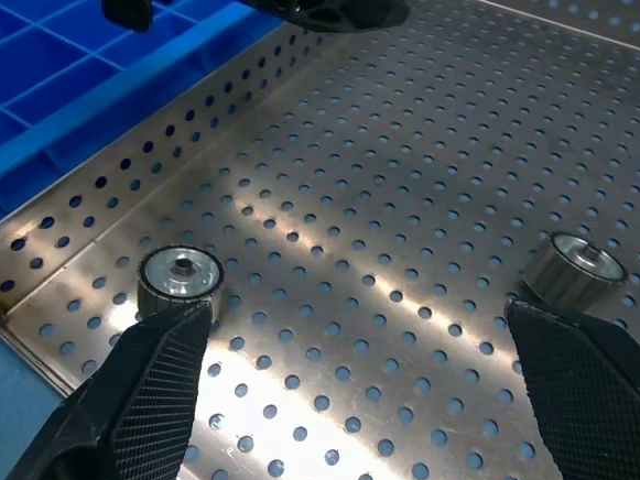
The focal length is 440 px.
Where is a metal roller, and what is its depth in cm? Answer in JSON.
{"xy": [572, 272], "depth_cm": 20.4}
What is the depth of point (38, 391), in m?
0.199
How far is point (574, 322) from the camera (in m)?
0.080
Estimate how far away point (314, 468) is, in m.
0.188
